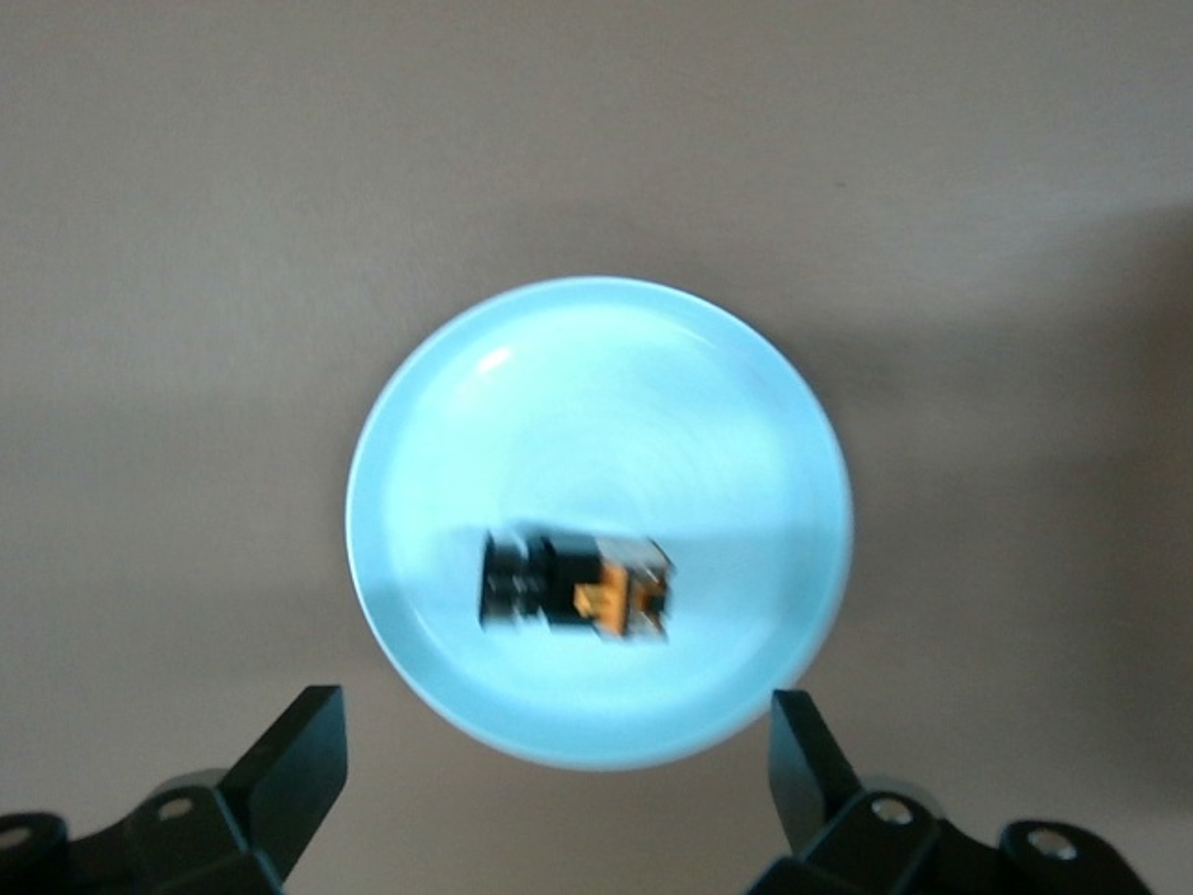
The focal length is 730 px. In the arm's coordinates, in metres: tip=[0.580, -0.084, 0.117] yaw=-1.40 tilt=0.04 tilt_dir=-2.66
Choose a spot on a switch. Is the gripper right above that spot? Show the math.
Switch: pixel (576, 580)
Spot straight below the gripper: (569, 605)
Gap right in the image ≈ 0.003 m
Gap up in the image ≈ 0.009 m
Image right, in the arm's axes = (cos(yaw), sin(yaw)) = (cos(-1.40), sin(-1.40)) = (0.170, -0.985)
Image up, in the arm's axes = (-sin(yaw), cos(yaw)) = (0.985, 0.170)
Move = gap right · image right + gap up · image up = 0.003 · (0.170, -0.985) + 0.009 · (0.985, 0.170) = (0.009, -0.001) m
New position = tip + move = (0.580, -0.084) + (0.009, -0.001) = (0.589, -0.085) m
Distance to move = √(0.009² + (-0.001)²) = 0.009 m
Lined up (within 0.02 m)? 0.009 < 0.02, so yes
